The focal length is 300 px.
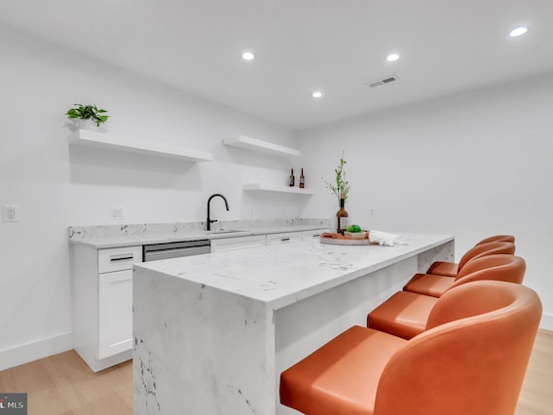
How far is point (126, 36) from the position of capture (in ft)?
7.70

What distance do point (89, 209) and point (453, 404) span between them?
2.88 meters

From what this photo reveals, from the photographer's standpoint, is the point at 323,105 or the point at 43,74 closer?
the point at 43,74

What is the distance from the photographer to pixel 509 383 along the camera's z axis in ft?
1.99

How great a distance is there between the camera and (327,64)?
9.27 ft

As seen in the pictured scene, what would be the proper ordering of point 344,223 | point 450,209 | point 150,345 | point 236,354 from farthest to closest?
point 450,209
point 344,223
point 150,345
point 236,354

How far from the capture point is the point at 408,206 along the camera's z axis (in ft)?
12.7

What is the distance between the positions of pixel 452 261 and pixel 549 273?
3.55 ft

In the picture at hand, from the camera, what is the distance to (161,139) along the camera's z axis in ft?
10.4

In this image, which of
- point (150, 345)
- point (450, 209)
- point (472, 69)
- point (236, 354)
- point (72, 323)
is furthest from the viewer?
point (450, 209)

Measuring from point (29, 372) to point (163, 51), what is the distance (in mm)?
2697

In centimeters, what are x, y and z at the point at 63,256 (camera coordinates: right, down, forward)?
(-178, 41, 246)

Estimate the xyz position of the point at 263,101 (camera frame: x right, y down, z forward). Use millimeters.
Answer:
(-168, -1337, 3760)

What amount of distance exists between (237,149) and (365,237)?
254 cm

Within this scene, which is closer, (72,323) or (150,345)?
(150,345)

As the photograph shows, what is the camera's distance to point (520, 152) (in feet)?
10.4

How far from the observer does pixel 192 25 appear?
222cm

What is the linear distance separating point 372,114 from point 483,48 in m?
1.71

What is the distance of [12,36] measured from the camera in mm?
2257

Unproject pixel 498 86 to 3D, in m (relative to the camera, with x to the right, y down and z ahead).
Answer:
(2.43, -1.32, 3.28)

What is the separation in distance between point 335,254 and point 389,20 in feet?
5.96

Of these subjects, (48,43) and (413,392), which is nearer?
(413,392)

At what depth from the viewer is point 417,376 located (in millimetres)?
601
